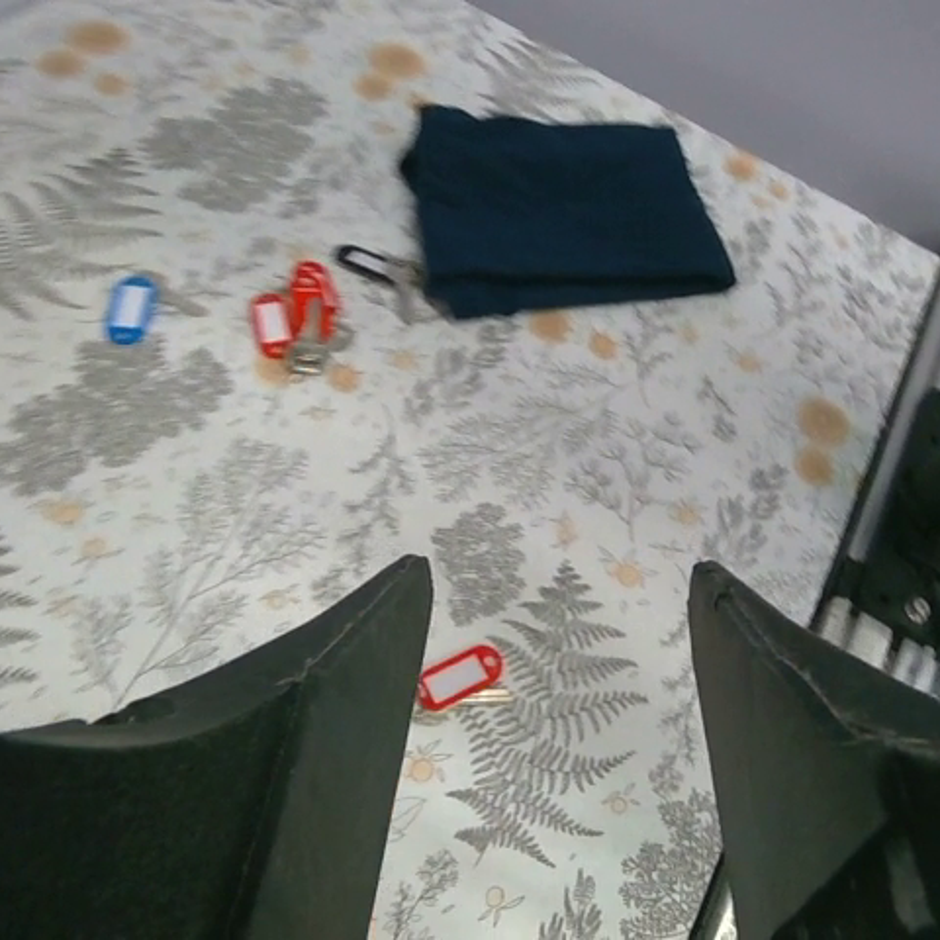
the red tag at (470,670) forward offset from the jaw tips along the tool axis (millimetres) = 96
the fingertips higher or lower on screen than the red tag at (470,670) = higher
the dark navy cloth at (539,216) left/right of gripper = left
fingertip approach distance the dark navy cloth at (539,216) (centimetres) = 41
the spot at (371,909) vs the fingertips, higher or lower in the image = lower
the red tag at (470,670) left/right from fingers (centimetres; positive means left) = +5
